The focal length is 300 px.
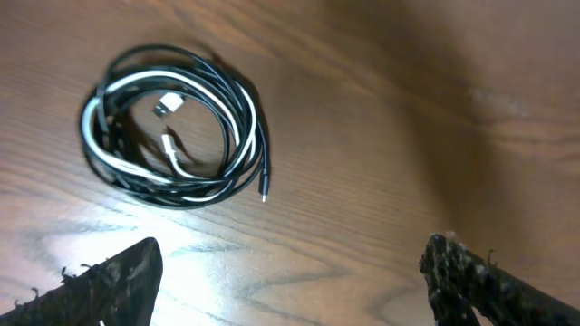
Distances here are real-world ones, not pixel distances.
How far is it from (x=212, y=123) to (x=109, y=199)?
0.113 m

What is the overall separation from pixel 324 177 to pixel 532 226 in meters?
0.269

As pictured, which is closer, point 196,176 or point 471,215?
point 196,176

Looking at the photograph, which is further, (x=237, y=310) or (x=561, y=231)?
(x=561, y=231)

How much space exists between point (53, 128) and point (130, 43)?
0.319ft

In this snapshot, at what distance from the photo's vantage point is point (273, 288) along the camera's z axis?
29.3 cm

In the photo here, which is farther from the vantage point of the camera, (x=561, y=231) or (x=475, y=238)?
(x=561, y=231)

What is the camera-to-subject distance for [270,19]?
0.910 feet

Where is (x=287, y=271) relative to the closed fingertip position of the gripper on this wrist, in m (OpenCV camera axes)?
(0.001, 0.075, 0.200)

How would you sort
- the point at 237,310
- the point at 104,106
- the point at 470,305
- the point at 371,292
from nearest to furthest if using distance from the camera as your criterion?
the point at 470,305 < the point at 104,106 < the point at 237,310 < the point at 371,292

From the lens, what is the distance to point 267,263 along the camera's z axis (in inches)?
11.43

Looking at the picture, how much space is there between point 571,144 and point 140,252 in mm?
473

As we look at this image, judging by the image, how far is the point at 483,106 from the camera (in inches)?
12.88

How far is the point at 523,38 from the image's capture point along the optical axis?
33.2 cm

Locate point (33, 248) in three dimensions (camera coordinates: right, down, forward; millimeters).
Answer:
(-218, 75, 250)

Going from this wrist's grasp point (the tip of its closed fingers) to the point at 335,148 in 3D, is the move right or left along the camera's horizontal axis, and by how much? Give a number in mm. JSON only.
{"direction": "right", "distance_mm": 49}

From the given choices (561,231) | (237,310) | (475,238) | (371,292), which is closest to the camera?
(237,310)

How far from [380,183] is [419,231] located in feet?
0.237

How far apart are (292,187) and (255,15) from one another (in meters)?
0.167

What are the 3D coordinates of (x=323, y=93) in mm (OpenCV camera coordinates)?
(36, -67, 291)

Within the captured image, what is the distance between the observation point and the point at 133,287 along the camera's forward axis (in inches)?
3.35

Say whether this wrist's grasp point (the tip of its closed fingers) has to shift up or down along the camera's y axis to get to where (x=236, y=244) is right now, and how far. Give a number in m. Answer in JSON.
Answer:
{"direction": "down", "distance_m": 0.045}

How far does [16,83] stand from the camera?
0.241m

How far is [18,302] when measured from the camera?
0.823 feet

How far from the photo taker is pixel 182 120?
26.7 cm

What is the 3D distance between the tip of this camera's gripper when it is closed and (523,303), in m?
0.060

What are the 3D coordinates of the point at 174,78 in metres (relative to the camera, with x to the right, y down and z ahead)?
(-0.096, -0.071, 0.249)
